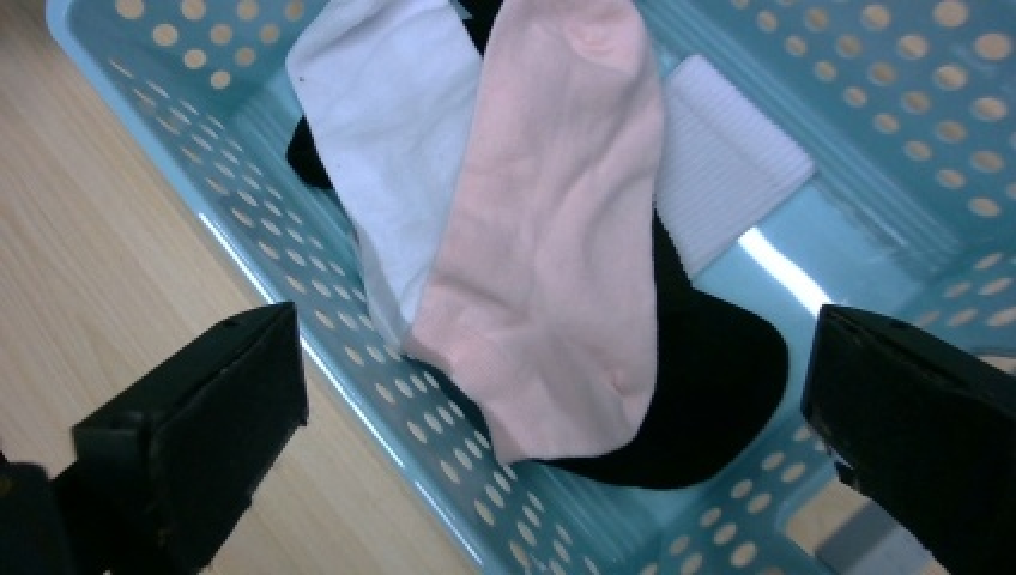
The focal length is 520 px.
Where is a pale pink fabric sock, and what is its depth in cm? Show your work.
Position in the image: (535, 327)
Edges: (447, 227), (651, 233)
Apparent size = sqrt((651 - 447)**2 + (233 - 227)**2) = 204 px
Physical size ~ 7.6 cm
Distance = focal length * physical size / apparent size = 520 * 7.6 / 204 = 19.4 cm
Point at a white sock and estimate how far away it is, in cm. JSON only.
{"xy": [382, 63], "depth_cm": 23.5}
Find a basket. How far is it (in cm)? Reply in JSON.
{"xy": [880, 77], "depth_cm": 18.4}
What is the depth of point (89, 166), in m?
0.257
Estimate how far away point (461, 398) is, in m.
0.205
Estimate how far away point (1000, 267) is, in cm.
17.6
